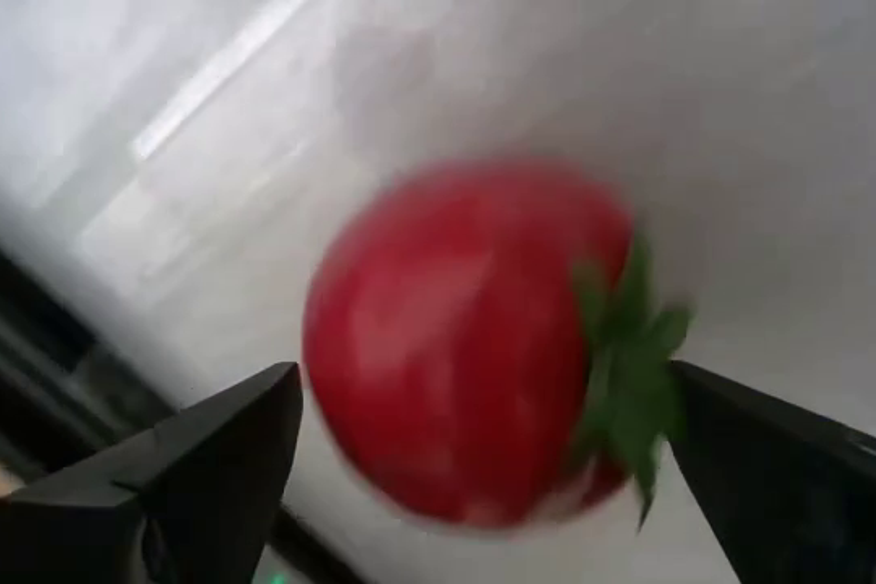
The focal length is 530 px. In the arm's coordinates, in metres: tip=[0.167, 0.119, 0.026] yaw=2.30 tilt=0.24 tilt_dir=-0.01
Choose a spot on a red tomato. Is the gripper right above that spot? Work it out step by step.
Red tomato: at (446, 343)
Where the gripper would land: (480, 389)
Gap right in the image: about -0.004 m
Gap up in the image: about 0.024 m
Image right, in the arm's axes = (cos(yaw), sin(yaw)) = (cos(2.30), sin(2.30)) = (-0.666, 0.746)
Image up, in the arm's axes = (-sin(yaw), cos(yaw)) = (-0.746, -0.666)
Move = gap right * image right + gap up * image up = -0.004 * (-0.666, 0.746) + 0.024 * (-0.746, -0.666) = (-0.015, -0.019) m
New position = tip + move = (0.167, 0.119) + (-0.015, -0.019) = (0.152, 0.100) m
Length of the move = sqrt((-0.015)^2 + (-0.019)^2) = 0.024 m
Lined up (within 0.02 m)? 0.024 >= 0.02, so no
